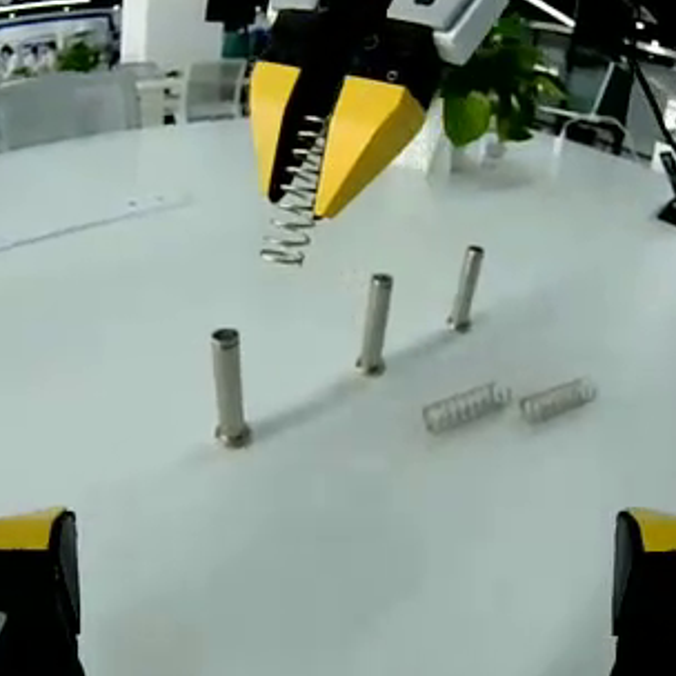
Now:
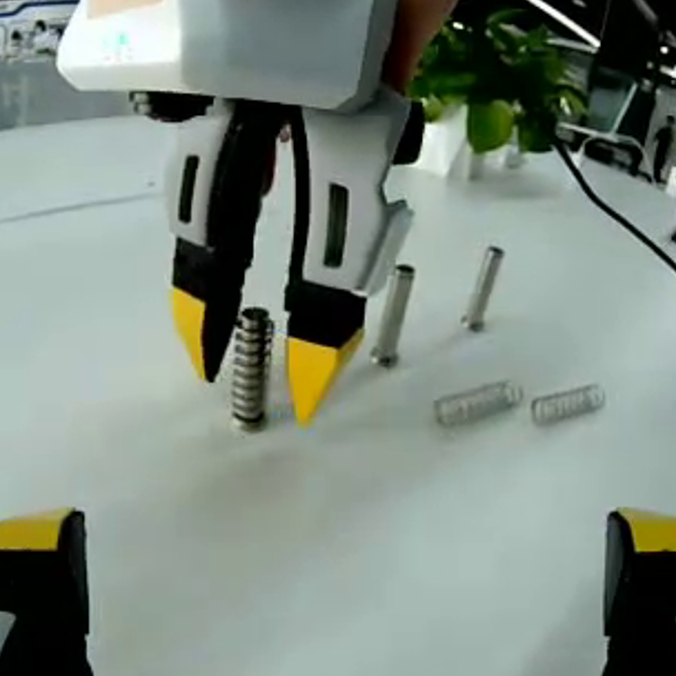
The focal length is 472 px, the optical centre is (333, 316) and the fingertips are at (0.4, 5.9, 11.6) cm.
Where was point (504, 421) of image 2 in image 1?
[493, 422]
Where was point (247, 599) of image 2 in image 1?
[242, 609]
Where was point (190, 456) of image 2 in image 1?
[178, 474]
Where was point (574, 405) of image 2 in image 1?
[565, 401]
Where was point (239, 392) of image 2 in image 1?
[221, 412]
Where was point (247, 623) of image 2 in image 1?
[244, 633]
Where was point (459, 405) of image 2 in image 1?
[447, 410]
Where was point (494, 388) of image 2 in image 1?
[482, 389]
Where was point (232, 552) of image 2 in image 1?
[225, 565]
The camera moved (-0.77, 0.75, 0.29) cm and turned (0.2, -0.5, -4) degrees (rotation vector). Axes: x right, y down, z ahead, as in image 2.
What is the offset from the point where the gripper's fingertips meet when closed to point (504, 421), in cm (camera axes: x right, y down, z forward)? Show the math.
Match in image 1: (493, 422)
Lens distortion: too large to triangulate
Depth ≈ 23.3 cm
Right of the camera ≈ 9.0 cm
Down from the camera ≈ 5.5 cm
Offset = (right, down, depth) − fingertips = (9.0, 5.5, 23.3) − (0.4, 5.9, 11.6) = (8.6, -0.4, 11.7) cm
If I closed now, would that point be between the fingertips? no
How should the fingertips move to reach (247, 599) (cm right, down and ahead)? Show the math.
Match in image 1: (242, 609)
Lens distortion: too large to triangulate
Depth ≈ 13.5 cm
Right of the camera ≈ -2.9 cm
Down from the camera ≈ 9.4 cm
Offset = (right, down, depth) − fingertips = (-2.9, 9.4, 13.5) − (0.4, 5.9, 11.6) = (-3.3, 3.5, 1.9) cm
If I closed now, would that point be between the fingertips? no
